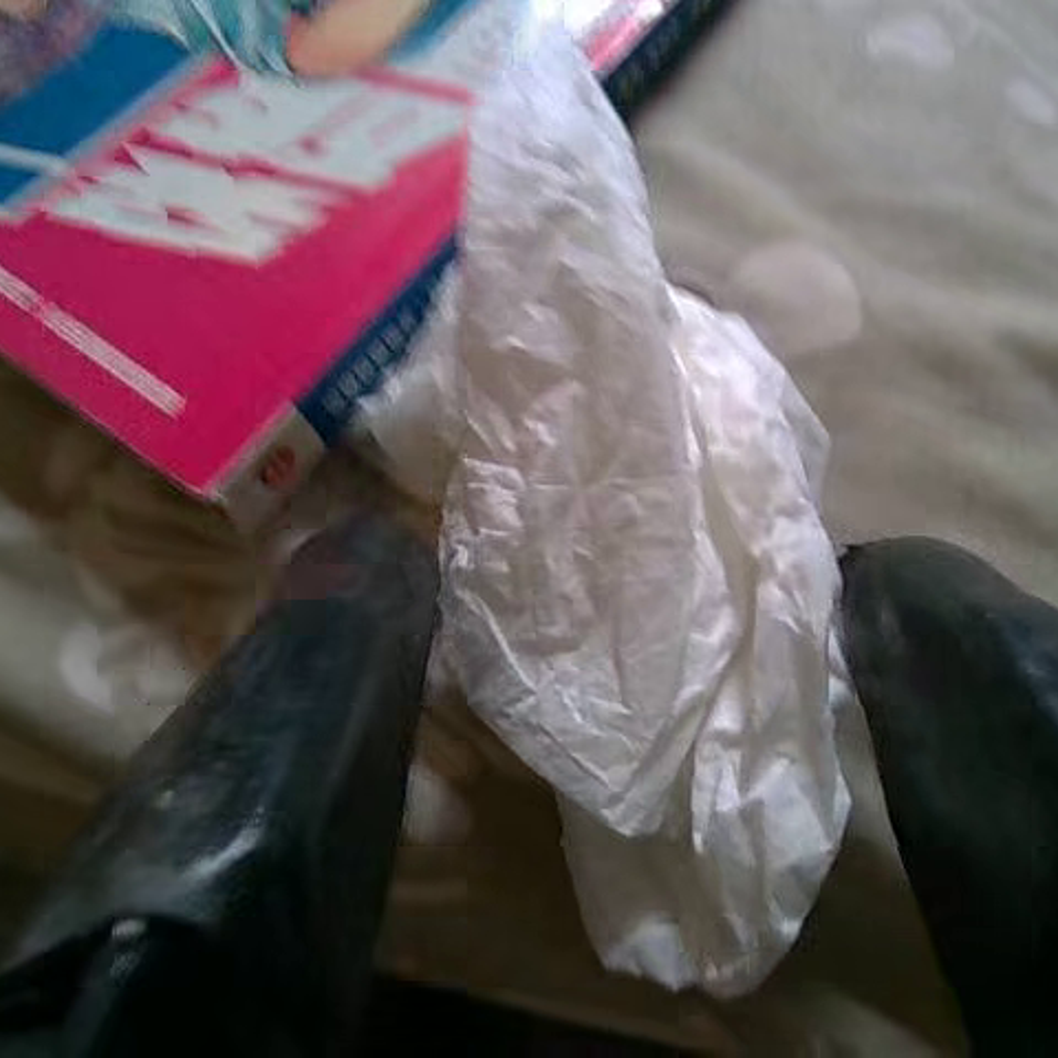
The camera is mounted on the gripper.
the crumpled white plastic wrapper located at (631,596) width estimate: 4.7 centimeters
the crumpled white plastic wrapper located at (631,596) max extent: 10.0 centimeters
